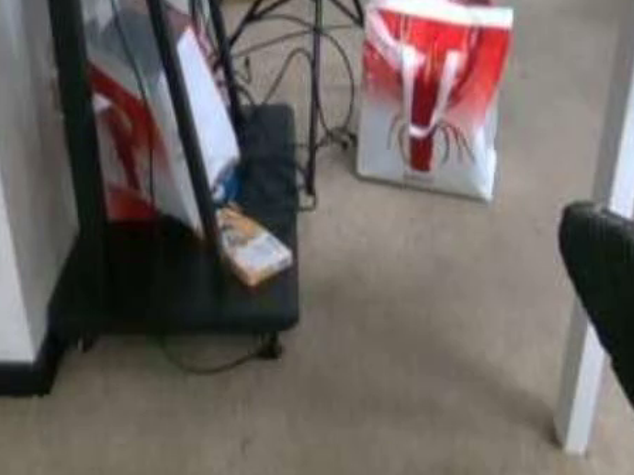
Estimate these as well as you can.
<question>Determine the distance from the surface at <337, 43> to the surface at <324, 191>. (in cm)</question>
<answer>That's roughly 70.8 cm.</answer>
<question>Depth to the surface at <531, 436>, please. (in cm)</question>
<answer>105.4 cm or so.</answer>
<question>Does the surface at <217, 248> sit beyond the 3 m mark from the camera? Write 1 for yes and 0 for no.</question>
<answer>0</answer>
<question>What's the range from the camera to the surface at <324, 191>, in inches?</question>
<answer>The depth is 61.0 in.</answer>
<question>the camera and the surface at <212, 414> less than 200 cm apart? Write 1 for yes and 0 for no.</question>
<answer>1</answer>
